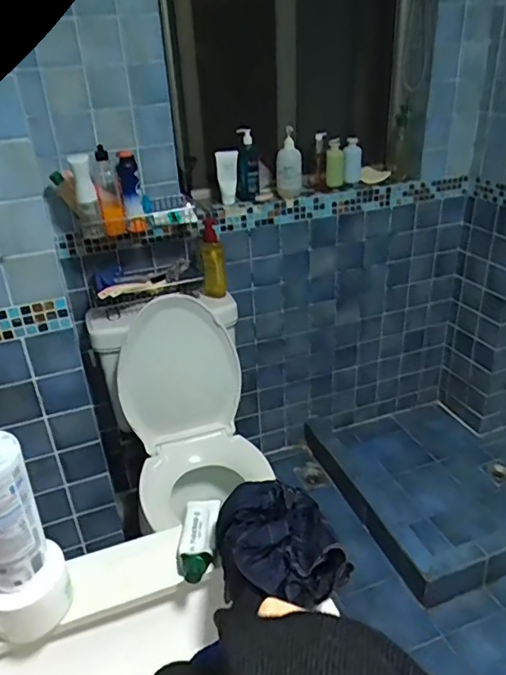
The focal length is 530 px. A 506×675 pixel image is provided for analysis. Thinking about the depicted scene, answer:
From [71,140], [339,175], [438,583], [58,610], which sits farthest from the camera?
[339,175]

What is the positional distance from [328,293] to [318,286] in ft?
0.17

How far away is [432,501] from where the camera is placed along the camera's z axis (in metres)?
1.81

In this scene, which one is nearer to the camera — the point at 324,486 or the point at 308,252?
the point at 308,252

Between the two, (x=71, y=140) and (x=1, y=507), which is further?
(x=71, y=140)

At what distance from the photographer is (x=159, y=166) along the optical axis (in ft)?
4.71

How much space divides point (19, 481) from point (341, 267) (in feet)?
4.68

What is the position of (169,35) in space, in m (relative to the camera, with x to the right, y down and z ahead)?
(-0.231, -0.831, 1.451)

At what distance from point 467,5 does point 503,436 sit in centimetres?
146.2

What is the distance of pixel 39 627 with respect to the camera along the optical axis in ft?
1.83

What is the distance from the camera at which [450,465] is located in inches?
76.12

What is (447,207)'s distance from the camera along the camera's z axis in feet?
5.86

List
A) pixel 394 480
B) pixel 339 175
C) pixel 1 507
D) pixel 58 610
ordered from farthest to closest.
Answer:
pixel 394 480
pixel 339 175
pixel 58 610
pixel 1 507

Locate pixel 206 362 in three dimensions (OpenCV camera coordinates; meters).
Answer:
(-0.131, 0.069, 1.481)

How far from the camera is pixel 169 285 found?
4.769 feet

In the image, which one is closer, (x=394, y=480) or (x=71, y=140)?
(x=71, y=140)

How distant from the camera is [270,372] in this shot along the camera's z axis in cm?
188.2

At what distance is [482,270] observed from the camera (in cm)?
184.3

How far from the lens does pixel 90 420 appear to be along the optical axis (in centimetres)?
120.9

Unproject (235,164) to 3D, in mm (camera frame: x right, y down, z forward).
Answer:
(-52, -504, 1537)

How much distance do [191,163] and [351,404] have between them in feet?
3.60

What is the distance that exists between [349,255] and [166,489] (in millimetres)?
956

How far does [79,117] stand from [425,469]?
160.0 centimetres
